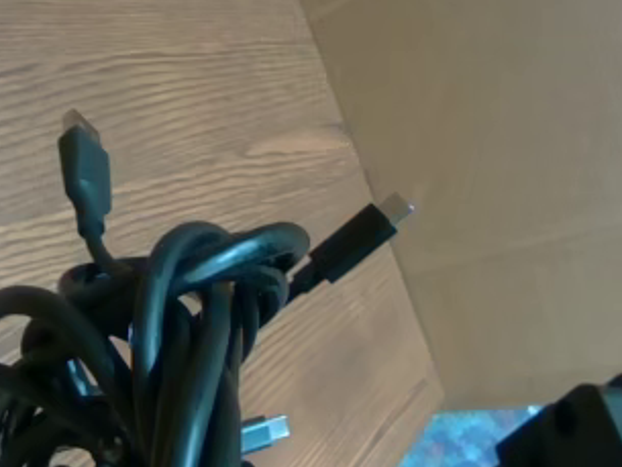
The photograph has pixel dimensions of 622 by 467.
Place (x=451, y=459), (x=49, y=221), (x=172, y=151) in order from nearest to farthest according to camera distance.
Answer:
(x=49, y=221) < (x=172, y=151) < (x=451, y=459)

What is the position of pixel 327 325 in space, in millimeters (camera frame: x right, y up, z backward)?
(16, -108, -791)

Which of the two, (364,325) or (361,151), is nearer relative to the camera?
(364,325)

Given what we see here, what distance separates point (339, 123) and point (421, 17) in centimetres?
16.9

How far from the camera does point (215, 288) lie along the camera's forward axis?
0.322 ft

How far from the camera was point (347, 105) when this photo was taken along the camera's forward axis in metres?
0.955

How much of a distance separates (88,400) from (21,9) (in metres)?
0.524

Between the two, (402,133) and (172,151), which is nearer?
(172,151)

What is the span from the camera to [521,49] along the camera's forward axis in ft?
2.756

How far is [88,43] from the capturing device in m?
0.585

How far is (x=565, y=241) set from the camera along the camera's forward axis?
875 millimetres

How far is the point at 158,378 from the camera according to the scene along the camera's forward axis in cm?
8.6

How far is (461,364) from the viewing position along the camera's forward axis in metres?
0.980

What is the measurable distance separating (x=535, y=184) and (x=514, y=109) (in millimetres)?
96

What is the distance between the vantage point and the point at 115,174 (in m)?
0.572

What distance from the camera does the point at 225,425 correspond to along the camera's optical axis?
0.081 metres

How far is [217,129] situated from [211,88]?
4.7cm

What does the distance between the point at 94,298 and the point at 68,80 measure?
509mm

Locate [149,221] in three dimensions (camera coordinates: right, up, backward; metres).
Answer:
(-0.147, 0.011, -0.592)

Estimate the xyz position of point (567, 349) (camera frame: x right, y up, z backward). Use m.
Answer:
(0.324, -0.150, -0.910)

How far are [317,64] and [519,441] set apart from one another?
814mm

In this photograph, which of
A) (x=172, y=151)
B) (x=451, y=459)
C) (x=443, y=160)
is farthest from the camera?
(x=451, y=459)

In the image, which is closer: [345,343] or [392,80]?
[345,343]
